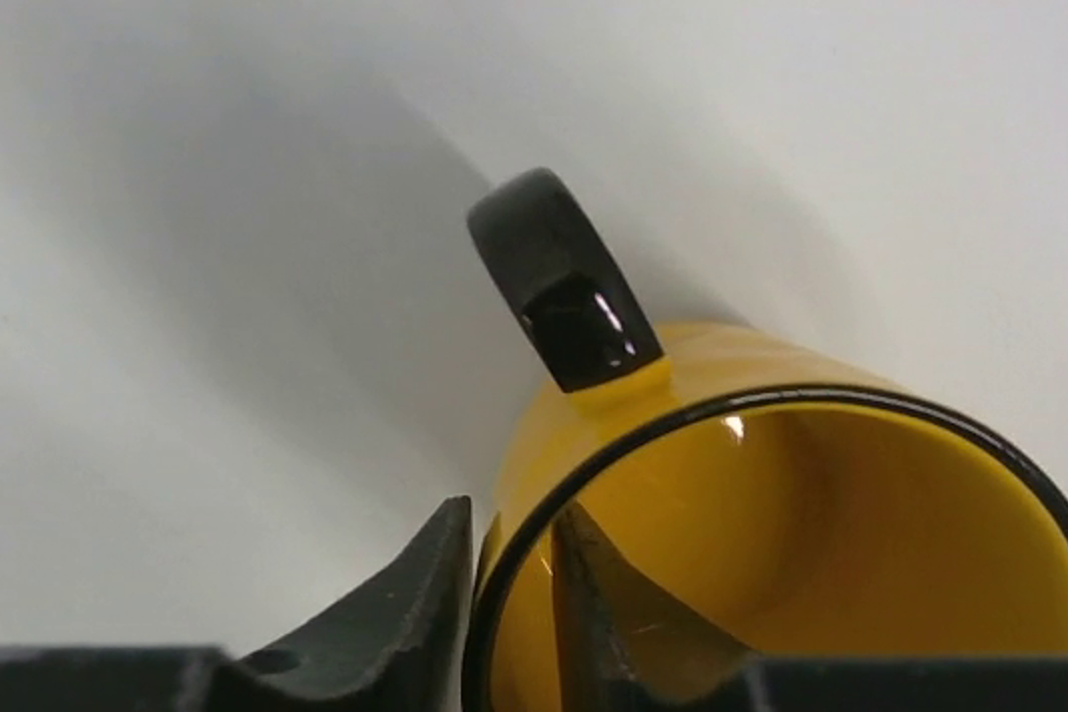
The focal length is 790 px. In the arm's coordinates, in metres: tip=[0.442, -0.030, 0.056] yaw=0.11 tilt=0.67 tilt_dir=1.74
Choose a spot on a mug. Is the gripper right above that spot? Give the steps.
Mug: at (832, 514)
Spot straight below the gripper: (511, 519)
Gap right in the picture ≈ 0.069 m
Gap up in the picture ≈ -0.007 m
Picture right, in the arm's axes = (cos(yaw), sin(yaw)) = (cos(0.11), sin(0.11)) = (0.994, 0.110)
Picture up, in the arm's axes = (-sin(yaw), cos(yaw)) = (-0.110, 0.994)
Move = gap right * picture right + gap up * picture up = 0.069 * (0.994, 0.110) + (-0.007) * (-0.110, 0.994) = (0.069, 0.001) m
Goal = tip + move = (0.442, -0.030) + (0.069, 0.001) = (0.511, -0.029) m
Distance to move = sqrt(0.069^2 + 0.001^2) = 0.069 m
Lined up (within 0.02 m)? 0.069 >= 0.02, so no
